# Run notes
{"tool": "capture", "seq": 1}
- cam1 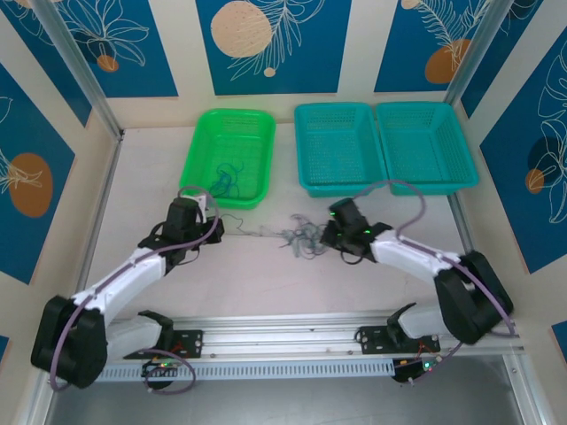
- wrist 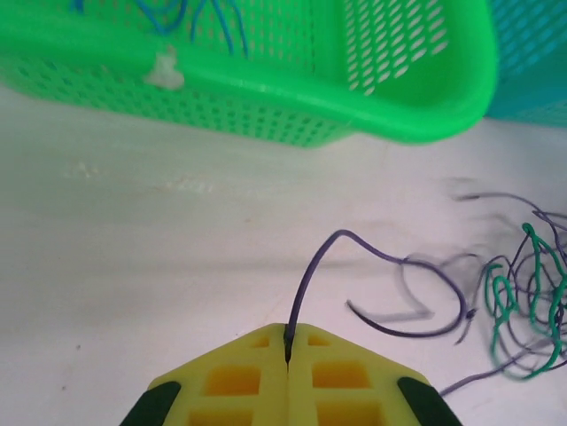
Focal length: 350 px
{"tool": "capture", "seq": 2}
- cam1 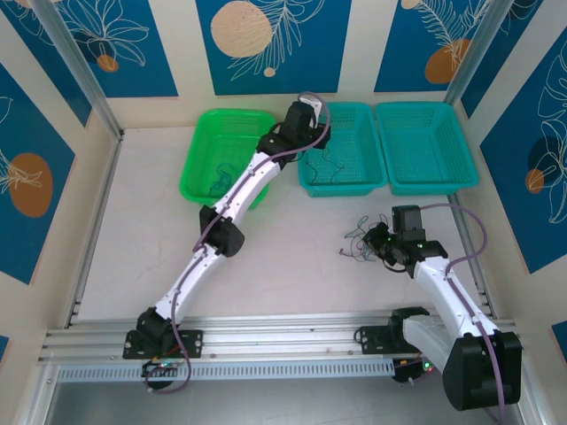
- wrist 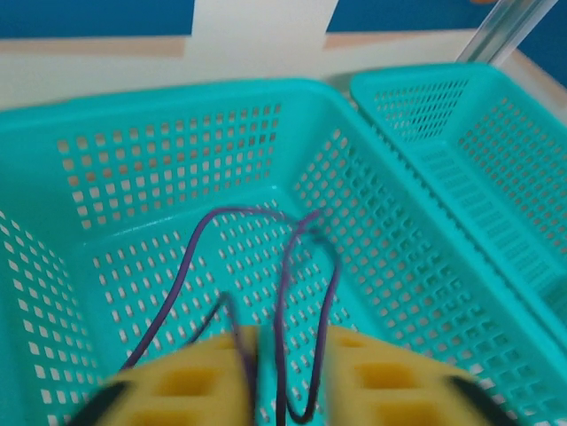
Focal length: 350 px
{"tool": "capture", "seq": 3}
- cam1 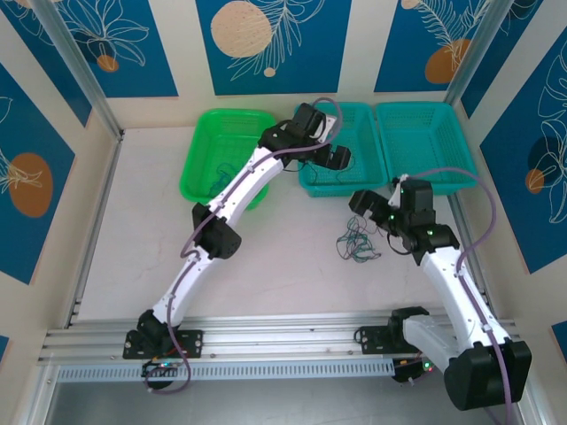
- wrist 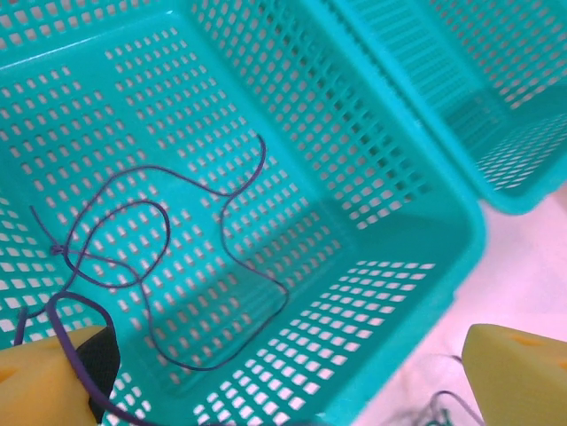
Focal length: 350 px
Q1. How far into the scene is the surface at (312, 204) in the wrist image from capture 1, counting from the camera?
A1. 21.9 cm.

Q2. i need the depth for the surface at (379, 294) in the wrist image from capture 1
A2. Its depth is about 22.4 cm.

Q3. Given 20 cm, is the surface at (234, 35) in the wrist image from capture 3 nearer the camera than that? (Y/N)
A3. N

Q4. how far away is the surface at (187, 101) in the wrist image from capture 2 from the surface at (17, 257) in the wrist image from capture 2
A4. It comes to 13.8 cm.

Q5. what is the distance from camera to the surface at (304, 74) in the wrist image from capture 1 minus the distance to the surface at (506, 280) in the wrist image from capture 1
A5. Around -3.7 cm, I think.

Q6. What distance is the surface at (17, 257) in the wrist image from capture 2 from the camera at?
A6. 17.2 cm from the camera.

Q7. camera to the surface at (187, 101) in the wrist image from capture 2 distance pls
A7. 24.1 cm, roughly.

